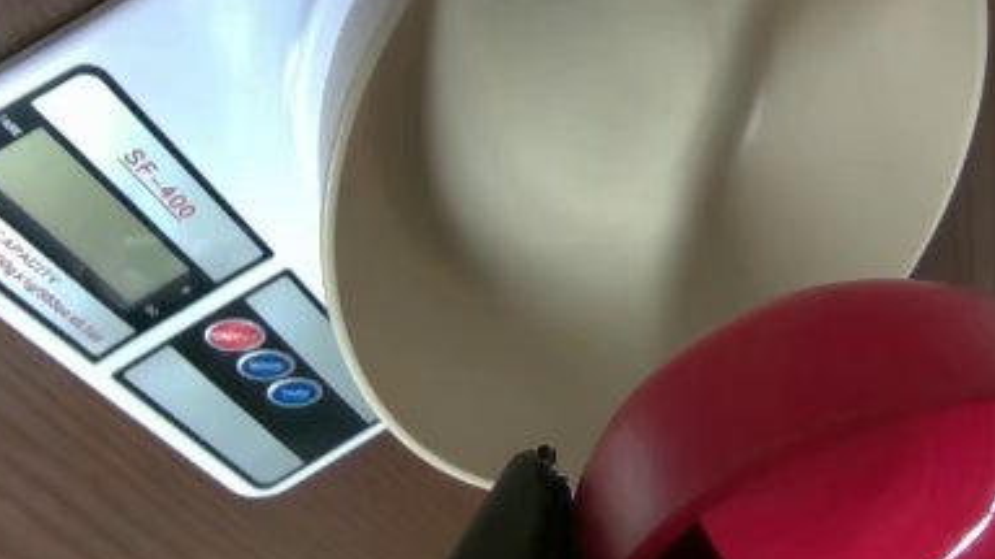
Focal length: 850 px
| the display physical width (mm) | 18 |
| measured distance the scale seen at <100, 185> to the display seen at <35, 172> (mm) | 14 |
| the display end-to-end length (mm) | 50 |
